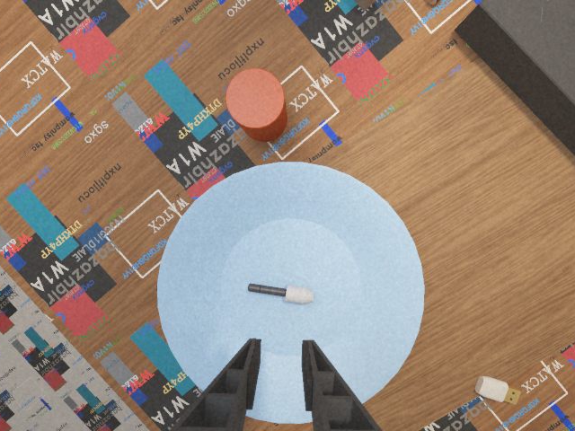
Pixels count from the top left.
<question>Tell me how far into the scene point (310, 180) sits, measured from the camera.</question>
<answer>Looking through the camera, point (310, 180) is about 9.1 in away.</answer>
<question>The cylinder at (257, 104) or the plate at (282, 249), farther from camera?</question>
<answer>Comparing the plate at (282, 249) and the cylinder at (257, 104), the more distant object is the plate.</answer>
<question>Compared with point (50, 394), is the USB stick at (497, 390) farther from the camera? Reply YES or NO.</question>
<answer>NO</answer>
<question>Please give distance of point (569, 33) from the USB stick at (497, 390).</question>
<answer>The distance from point (569, 33) to the USB stick at (497, 390) is 10.5 in.</answer>
